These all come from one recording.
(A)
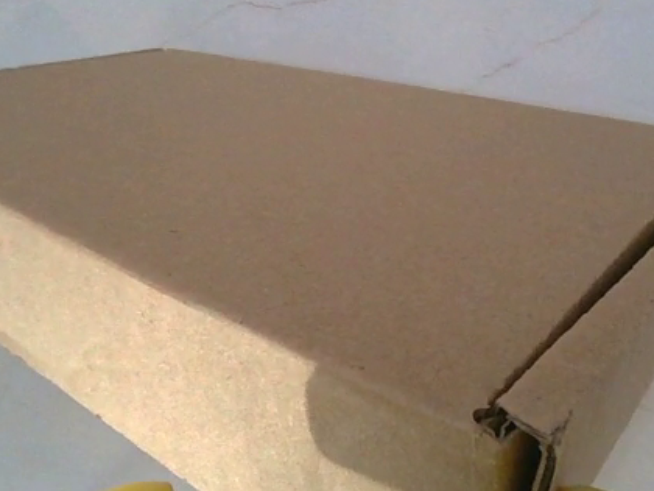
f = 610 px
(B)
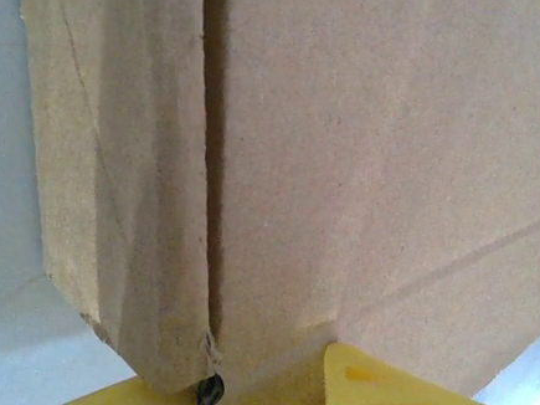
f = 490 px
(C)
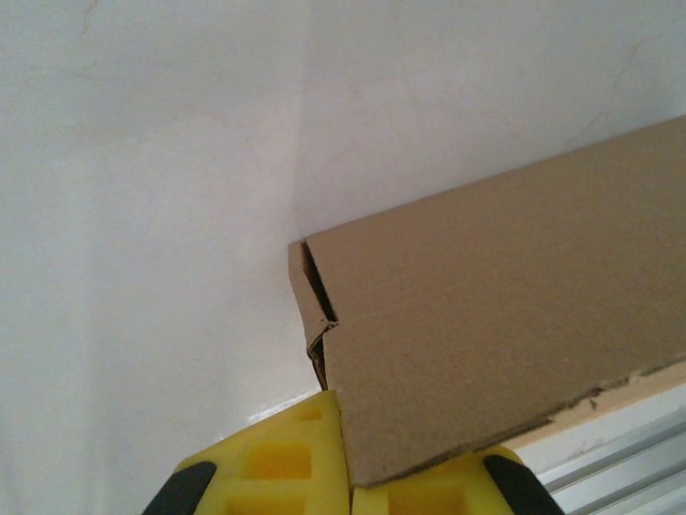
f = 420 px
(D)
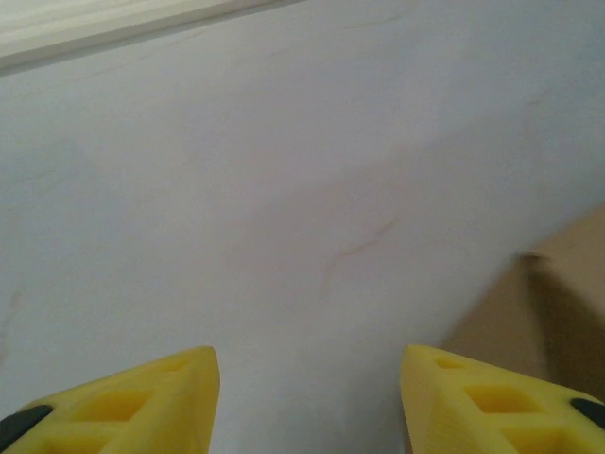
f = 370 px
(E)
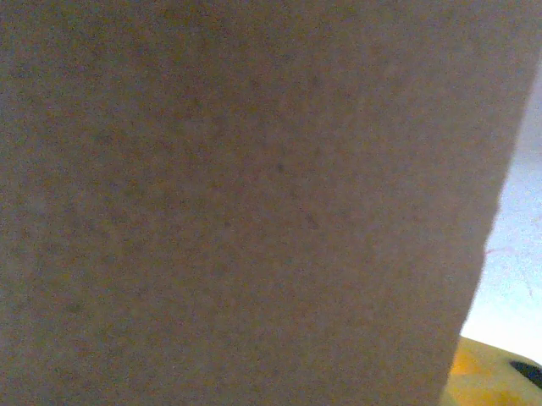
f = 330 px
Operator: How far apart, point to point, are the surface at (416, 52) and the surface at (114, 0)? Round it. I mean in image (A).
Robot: Roughly 0.25 metres.
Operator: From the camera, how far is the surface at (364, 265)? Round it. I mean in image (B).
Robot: Roughly 0.09 metres.
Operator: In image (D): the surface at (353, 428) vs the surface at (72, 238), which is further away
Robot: The surface at (72, 238).
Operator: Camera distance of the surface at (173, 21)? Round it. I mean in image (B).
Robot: Roughly 0.05 metres.
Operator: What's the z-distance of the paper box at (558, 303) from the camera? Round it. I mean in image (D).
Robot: Roughly 0.25 metres.
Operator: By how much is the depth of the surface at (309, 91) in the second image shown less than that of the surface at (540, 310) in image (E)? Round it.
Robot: 0.06 metres.
